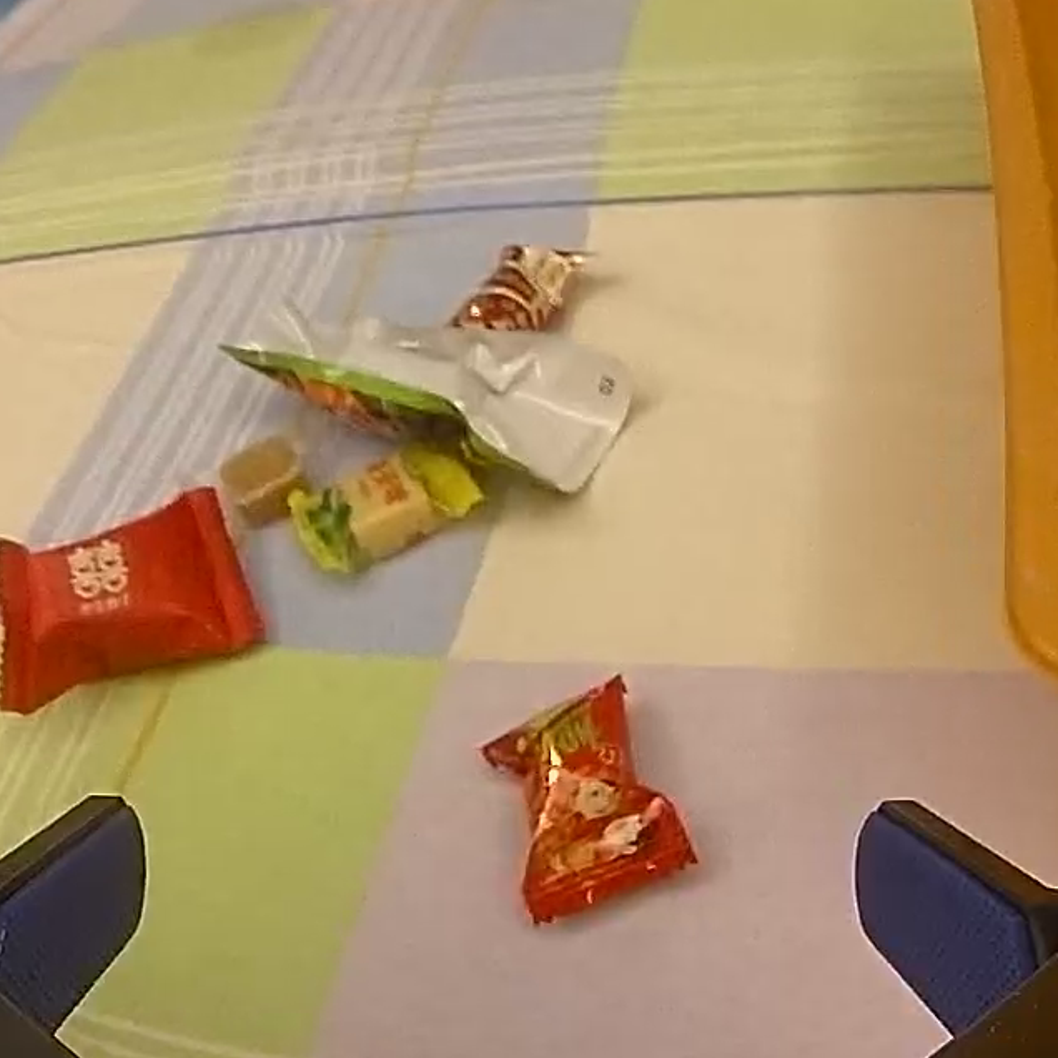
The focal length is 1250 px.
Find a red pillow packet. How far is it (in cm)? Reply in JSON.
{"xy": [122, 591], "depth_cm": 29.6}
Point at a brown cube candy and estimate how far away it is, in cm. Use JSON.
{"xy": [263, 474], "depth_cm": 32.9}
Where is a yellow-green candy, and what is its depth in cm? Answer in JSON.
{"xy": [383, 508], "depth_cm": 30.8}
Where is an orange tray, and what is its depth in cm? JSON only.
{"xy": [1053, 433], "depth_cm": 20.1}
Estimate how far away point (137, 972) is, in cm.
25.1
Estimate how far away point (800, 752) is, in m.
0.248
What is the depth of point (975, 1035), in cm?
7.0
